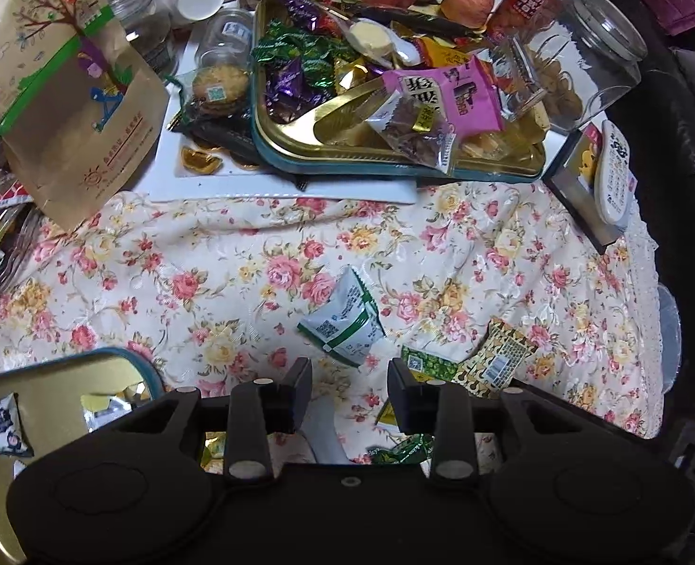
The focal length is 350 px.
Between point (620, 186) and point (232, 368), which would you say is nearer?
point (232, 368)

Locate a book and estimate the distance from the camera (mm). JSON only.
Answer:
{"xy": [578, 182], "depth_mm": 318}

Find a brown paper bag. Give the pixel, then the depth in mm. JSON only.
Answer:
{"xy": [80, 117], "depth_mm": 182}

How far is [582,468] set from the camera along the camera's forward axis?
5.0 centimetres

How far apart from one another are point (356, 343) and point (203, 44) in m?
0.294

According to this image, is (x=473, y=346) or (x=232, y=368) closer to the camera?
(x=232, y=368)

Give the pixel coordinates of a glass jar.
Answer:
[599, 56]

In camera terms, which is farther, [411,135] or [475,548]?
[411,135]

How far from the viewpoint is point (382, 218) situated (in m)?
0.293

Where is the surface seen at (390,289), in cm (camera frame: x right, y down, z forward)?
(3.5, 0.6, 28.7)

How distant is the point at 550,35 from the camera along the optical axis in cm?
27.6

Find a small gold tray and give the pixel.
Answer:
[56, 382]

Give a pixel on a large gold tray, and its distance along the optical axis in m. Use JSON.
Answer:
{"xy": [396, 158], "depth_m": 0.257}

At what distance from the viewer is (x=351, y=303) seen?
0.246 meters

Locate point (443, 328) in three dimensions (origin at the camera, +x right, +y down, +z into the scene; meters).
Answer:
(0.081, 0.039, 0.290)

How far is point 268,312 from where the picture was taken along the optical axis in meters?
0.264

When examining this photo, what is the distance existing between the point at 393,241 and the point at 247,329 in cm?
13.8

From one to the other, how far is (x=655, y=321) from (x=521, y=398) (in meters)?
0.465

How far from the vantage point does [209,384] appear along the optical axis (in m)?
0.245

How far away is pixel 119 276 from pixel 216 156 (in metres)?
0.124

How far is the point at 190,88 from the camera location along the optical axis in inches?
9.04

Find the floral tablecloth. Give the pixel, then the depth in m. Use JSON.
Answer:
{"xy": [207, 269], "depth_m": 0.259}

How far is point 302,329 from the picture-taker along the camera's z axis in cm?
24.2
